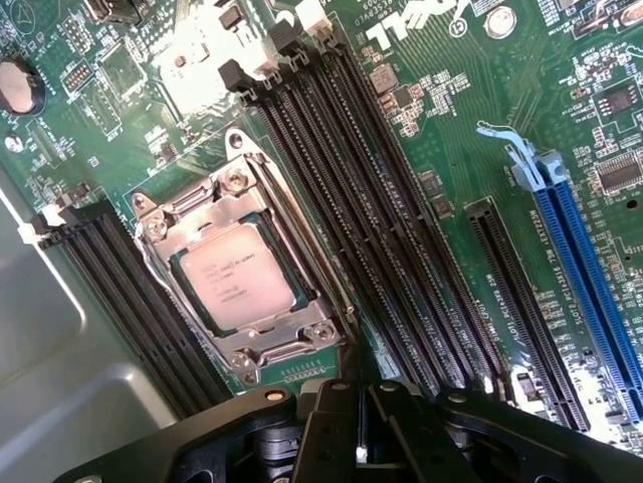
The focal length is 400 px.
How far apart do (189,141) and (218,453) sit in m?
0.11

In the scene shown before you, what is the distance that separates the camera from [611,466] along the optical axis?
0.07m

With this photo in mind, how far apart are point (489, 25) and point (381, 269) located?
82mm

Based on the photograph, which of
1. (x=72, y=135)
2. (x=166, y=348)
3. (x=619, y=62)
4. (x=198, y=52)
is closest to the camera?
(x=619, y=62)

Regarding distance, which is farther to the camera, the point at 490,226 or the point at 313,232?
the point at 313,232

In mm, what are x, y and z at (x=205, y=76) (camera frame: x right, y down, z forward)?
(-42, -61, 142)

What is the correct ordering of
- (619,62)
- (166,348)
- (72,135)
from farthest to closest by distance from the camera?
(166,348)
(72,135)
(619,62)

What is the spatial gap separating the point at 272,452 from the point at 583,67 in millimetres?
134

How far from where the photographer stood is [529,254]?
0.13m

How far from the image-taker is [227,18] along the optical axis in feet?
0.43

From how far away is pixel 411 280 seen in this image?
0.14m

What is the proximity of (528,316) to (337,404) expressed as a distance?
7.2cm

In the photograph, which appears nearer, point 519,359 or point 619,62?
point 619,62

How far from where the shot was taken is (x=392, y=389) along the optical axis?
0.11m

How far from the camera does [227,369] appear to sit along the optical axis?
0.19 m

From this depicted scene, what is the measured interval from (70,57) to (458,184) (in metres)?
0.16

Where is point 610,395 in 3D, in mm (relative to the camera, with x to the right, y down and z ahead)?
(104, 54, 140)

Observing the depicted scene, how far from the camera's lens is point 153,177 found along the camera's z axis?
164mm

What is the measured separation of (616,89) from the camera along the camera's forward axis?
10.8 centimetres

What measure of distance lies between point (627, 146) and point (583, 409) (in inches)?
3.70

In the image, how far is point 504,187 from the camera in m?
0.13

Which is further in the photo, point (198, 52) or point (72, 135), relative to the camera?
point (72, 135)

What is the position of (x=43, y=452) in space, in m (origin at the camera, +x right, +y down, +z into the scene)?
(-0.117, 0.087, 0.164)
